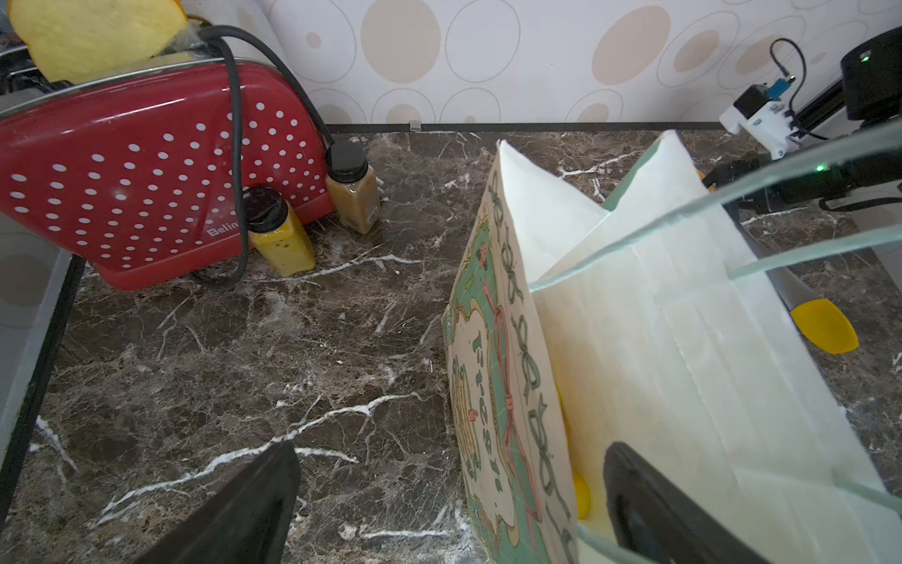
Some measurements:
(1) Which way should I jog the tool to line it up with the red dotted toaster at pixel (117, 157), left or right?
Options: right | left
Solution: left
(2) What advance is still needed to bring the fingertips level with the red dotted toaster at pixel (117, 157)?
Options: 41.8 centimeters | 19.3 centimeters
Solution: 19.3 centimeters
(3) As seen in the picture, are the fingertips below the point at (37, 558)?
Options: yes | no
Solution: no
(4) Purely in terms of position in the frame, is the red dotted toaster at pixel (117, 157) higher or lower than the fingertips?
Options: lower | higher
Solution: higher
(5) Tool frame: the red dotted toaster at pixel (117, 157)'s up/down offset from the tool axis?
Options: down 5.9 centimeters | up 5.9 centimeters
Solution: up 5.9 centimeters
